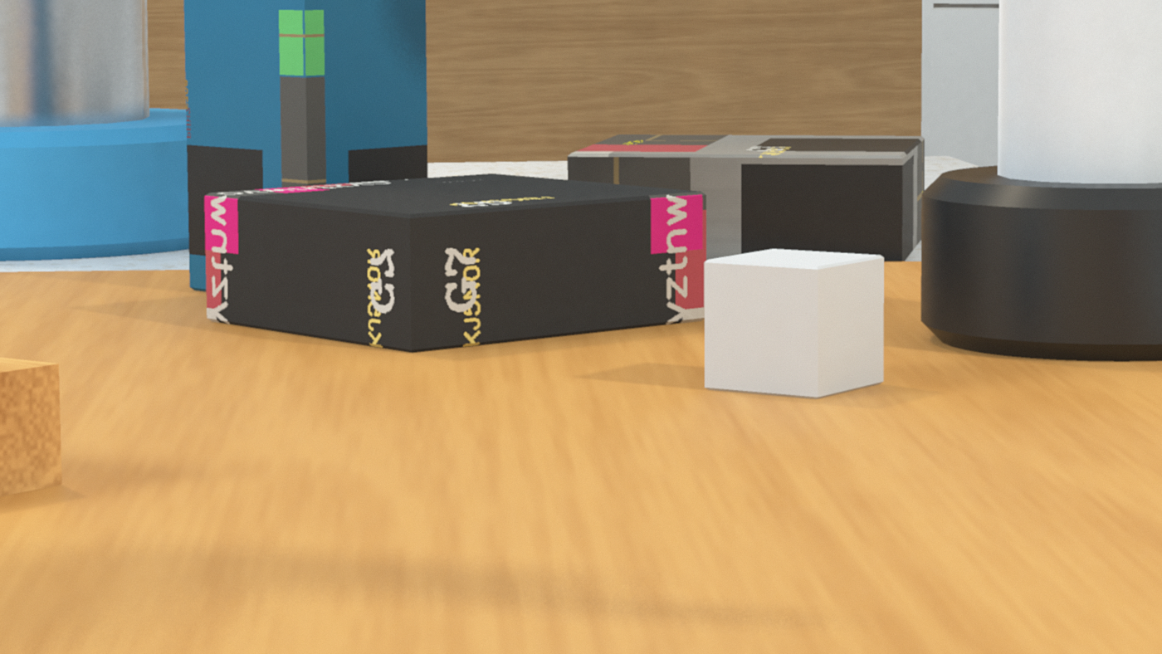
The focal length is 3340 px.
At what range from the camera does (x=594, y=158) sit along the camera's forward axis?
88.7 cm

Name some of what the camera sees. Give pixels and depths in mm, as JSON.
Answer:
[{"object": "cube", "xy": [793, 323], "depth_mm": 624}]

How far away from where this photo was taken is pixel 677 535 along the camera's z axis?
0.488 metres

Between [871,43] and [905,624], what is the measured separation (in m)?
2.933

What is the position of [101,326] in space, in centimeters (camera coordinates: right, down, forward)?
(-10.6, 0.0, 74.3)

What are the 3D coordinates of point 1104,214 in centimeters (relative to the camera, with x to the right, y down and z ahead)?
(10.4, -2.2, 66.7)

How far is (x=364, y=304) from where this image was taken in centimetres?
70.4

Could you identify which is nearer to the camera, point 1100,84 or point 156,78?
point 1100,84

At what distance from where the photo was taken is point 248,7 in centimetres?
78.8

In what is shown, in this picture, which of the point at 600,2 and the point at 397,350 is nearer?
the point at 397,350

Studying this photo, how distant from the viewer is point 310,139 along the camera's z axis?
77.8cm

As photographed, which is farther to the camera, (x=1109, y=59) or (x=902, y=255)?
(x=902, y=255)

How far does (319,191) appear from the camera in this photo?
0.749 meters

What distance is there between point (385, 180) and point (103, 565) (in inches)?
13.18

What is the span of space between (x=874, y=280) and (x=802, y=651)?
0.234m

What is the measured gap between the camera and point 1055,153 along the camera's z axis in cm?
68.6

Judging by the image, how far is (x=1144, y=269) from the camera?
66.8cm

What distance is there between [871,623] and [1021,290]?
258mm
